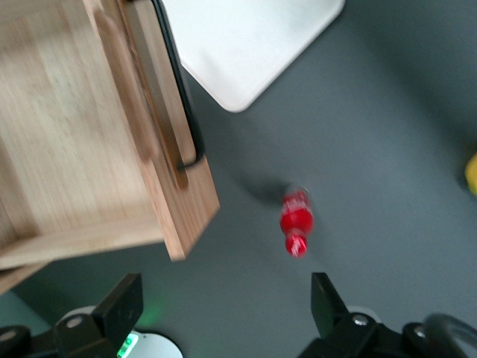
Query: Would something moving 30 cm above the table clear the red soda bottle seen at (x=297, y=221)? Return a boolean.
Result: true
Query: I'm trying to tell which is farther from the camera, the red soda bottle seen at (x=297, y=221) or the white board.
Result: Depth comparison of the red soda bottle seen at (x=297, y=221) and the white board: the farther is the white board.
